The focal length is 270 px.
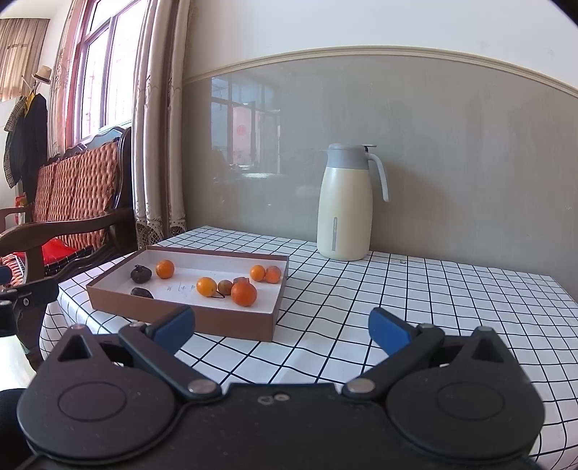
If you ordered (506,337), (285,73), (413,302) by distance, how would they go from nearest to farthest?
(506,337) < (413,302) < (285,73)

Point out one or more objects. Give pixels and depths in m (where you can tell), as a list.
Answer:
- shallow brown box [223, 320]: 0.346 m
- cream thermos jug [345, 204]: 0.588 m
- dark oval fruit [142, 292]
- dark mangosteen [140, 274]: 0.478 m

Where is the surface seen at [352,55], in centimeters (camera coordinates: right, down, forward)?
(19.1, -52.6, 59.0)

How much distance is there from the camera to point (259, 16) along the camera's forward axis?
0.657 meters

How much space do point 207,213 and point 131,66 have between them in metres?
1.110

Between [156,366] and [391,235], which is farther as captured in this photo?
[391,235]

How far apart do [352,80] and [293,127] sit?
21.8 centimetres

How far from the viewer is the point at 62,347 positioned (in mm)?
61

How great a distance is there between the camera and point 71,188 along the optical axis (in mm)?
1112

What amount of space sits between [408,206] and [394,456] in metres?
0.700

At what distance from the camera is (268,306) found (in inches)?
17.15

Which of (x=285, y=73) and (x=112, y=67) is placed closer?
(x=285, y=73)

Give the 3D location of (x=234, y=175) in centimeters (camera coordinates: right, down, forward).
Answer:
(-15.8, -22.8, 84.8)

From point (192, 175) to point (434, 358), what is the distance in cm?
97.5

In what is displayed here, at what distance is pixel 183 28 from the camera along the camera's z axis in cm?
69.0

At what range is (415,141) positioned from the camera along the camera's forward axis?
23.41 inches

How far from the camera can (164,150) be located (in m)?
0.833

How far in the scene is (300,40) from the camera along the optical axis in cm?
63.8
